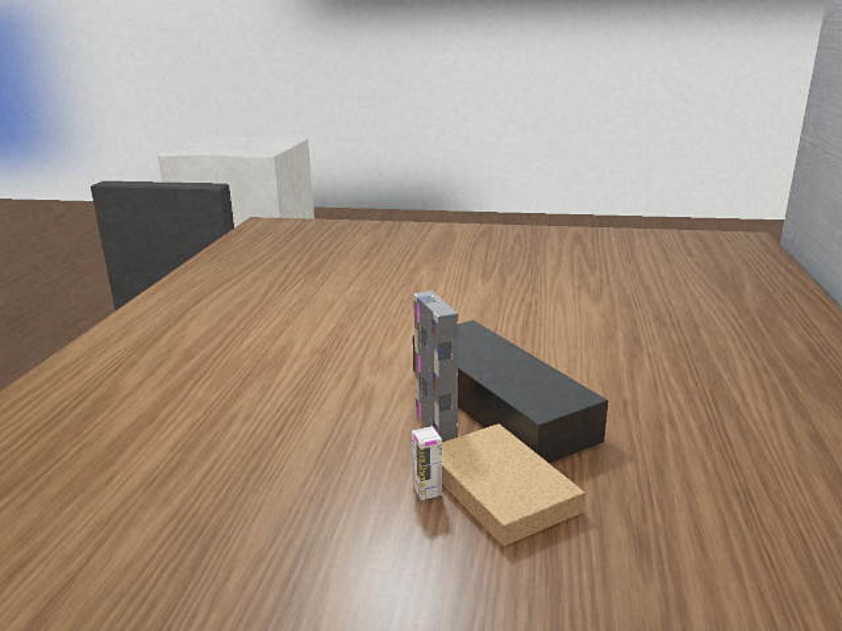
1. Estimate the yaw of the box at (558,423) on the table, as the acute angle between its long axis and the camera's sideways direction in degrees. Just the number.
60
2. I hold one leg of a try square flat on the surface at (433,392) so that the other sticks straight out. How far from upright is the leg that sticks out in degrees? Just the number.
90
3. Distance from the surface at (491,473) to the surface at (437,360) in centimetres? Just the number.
12.5
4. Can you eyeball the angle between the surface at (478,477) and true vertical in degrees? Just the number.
90
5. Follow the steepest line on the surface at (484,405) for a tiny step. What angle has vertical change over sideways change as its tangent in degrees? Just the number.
90
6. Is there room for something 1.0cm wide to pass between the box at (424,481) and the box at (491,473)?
No.
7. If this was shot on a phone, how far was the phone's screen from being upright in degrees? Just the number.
23
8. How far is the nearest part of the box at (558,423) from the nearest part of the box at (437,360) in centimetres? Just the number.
2.6
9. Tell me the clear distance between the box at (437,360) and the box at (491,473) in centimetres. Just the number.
2.6
